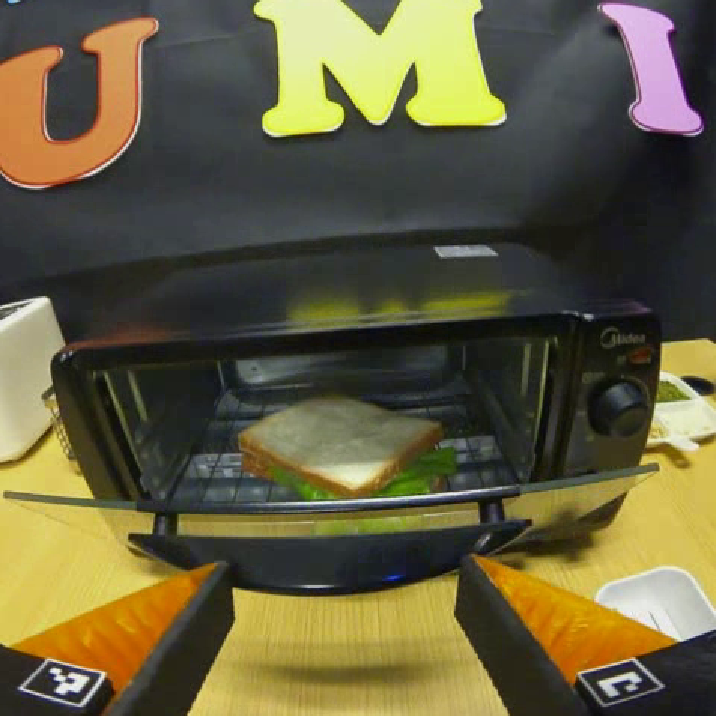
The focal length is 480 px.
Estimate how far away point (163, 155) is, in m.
0.53
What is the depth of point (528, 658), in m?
0.08
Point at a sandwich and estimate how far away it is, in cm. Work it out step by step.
Location: (340, 450)
Edge pixels: (241, 452), (438, 442)
Size in pixels = sqrt((438 - 241)**2 + (452 - 442)**2) = 197 px
Real size ~ 13.0 cm
Depth = focal length * real size / size in pixels = 480 * 13.0 / 197 = 31.7 cm
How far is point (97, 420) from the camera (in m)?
0.23
